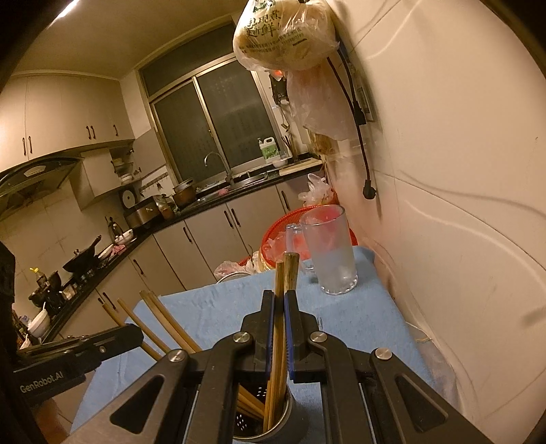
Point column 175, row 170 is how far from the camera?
It's 74.8 in away.
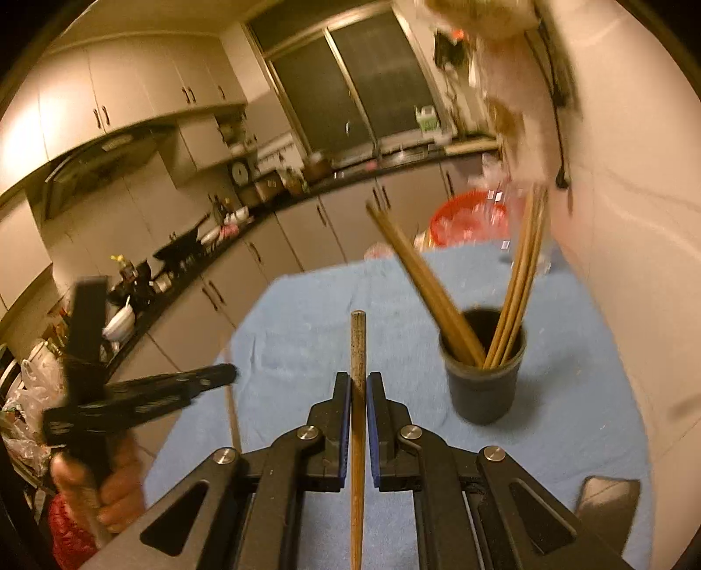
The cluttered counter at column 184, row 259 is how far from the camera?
It's 50.8 in away.
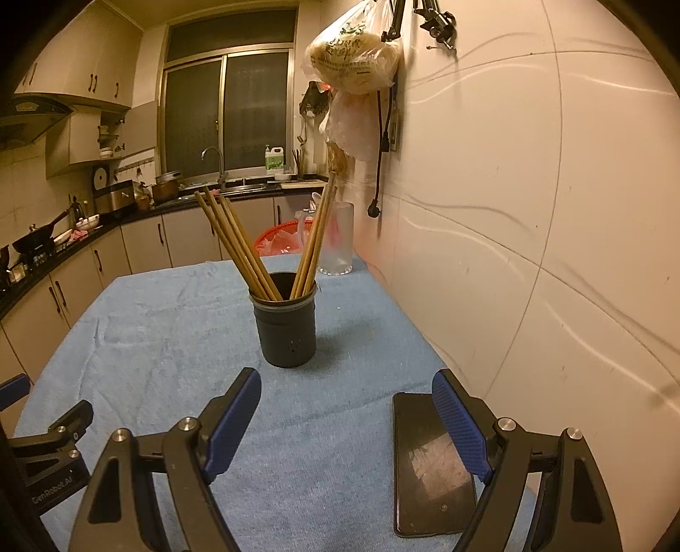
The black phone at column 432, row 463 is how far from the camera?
It's 7.9 in away.
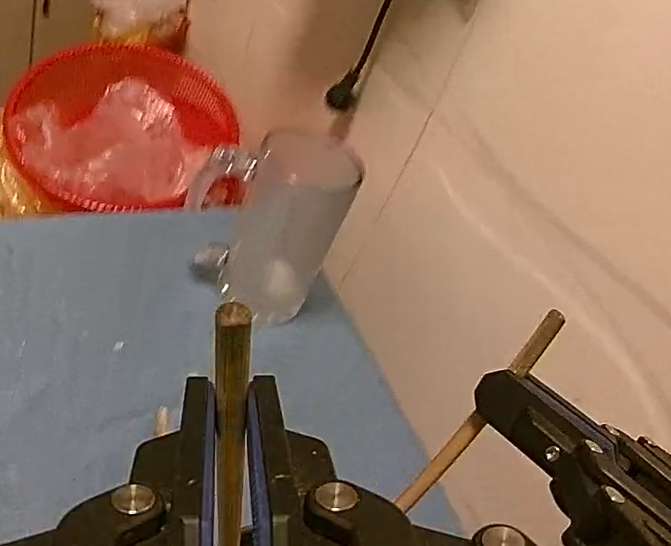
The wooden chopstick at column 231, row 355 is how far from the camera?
It's 4.5 in away.
